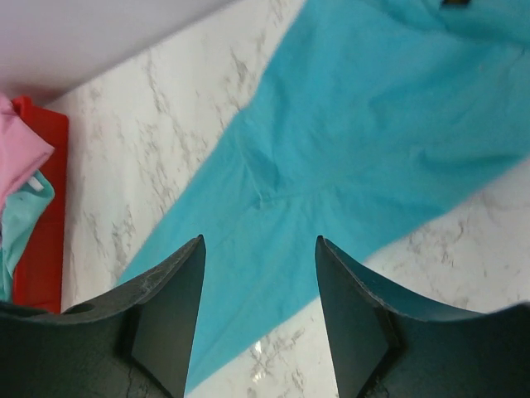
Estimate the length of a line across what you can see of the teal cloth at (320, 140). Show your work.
True span: about 18.7 cm
Endpoints: (269, 65), (390, 241)
Span in pixels = sqrt((390 - 269)^2 + (241 - 65)^2) = 214 px
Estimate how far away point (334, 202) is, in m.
0.269
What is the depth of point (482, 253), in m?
0.214
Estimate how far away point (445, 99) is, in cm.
21.7
